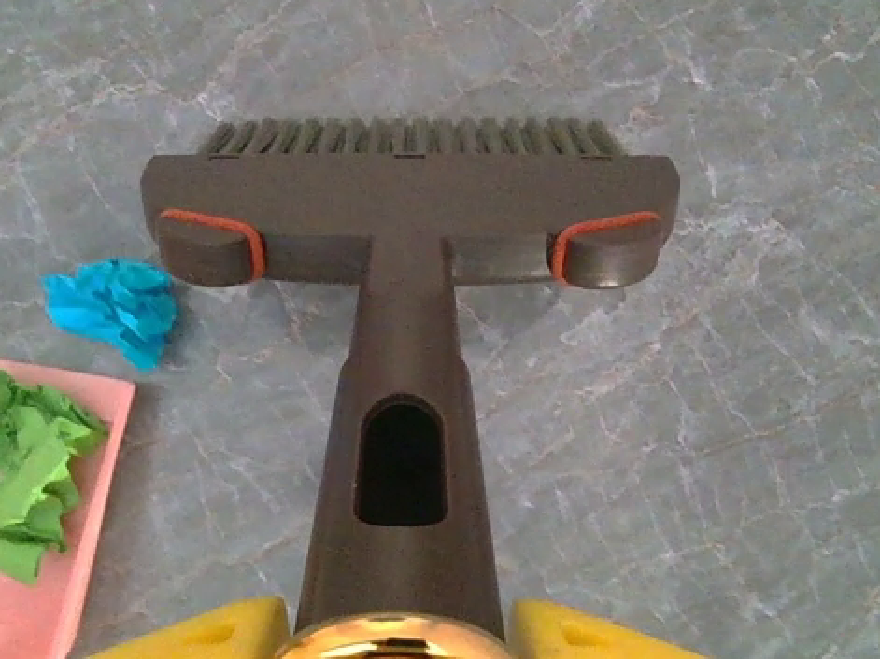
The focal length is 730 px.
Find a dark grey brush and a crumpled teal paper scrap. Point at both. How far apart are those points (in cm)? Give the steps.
Dark grey brush: at (406, 238), depth ≈ 16.2 cm
Crumpled teal paper scrap: at (113, 308), depth ≈ 25.4 cm
Offset in the image plane ≈ 10.2 cm
Depth offset = 25.4 - 16.2 = 9.2 cm
Straight-line distance = √(offset in the image plane² + depth offset²) = √(10.2² + 9.2²) = 13.7 cm
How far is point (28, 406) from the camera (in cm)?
25.9
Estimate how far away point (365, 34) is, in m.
0.283
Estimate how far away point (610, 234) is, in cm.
16.7
